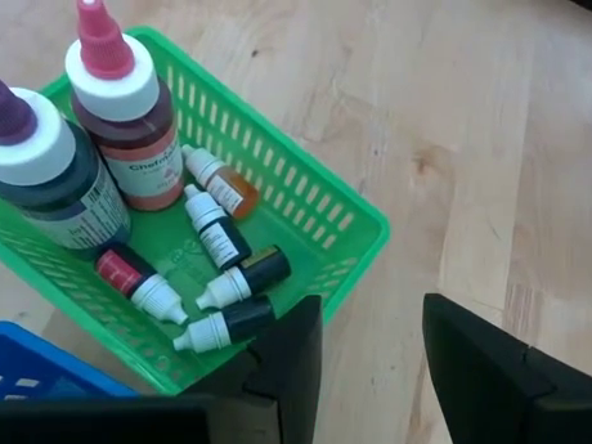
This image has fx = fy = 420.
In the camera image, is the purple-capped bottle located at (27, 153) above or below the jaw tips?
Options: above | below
above
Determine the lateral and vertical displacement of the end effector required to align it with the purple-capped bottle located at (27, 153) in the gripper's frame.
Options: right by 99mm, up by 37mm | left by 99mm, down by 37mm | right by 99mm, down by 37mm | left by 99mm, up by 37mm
left by 99mm, up by 37mm
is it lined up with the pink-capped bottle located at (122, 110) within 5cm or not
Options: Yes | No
No
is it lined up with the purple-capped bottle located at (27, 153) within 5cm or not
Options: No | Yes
No
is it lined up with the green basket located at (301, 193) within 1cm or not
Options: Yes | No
No
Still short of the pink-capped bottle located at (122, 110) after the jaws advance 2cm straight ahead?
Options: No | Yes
Yes
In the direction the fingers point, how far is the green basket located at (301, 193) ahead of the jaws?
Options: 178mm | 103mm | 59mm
103mm
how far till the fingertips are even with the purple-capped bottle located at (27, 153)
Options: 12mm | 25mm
25mm
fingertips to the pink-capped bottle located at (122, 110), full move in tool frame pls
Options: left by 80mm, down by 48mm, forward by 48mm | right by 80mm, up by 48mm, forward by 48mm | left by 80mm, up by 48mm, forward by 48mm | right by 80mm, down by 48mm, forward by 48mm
left by 80mm, up by 48mm, forward by 48mm
